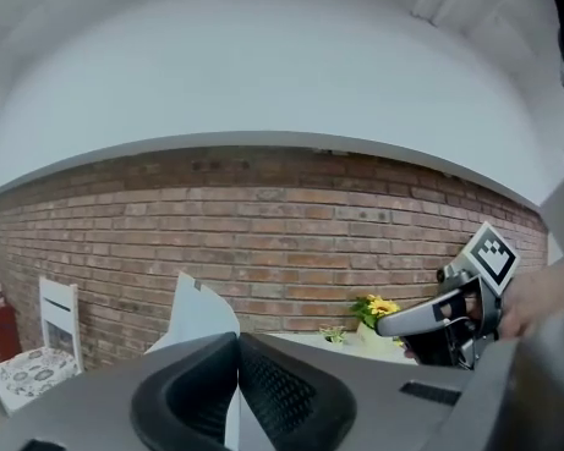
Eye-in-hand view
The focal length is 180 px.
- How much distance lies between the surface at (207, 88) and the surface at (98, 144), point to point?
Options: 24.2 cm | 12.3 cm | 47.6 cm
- 47.6 cm
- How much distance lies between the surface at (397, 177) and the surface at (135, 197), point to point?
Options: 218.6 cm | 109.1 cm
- 109.1 cm
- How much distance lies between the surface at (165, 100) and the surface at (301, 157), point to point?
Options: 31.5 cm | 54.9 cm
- 54.9 cm
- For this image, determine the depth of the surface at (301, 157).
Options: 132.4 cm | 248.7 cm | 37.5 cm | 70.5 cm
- 70.5 cm
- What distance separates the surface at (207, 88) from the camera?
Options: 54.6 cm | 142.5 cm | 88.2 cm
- 54.6 cm
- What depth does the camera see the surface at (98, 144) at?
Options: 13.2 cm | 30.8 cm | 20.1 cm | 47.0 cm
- 47.0 cm
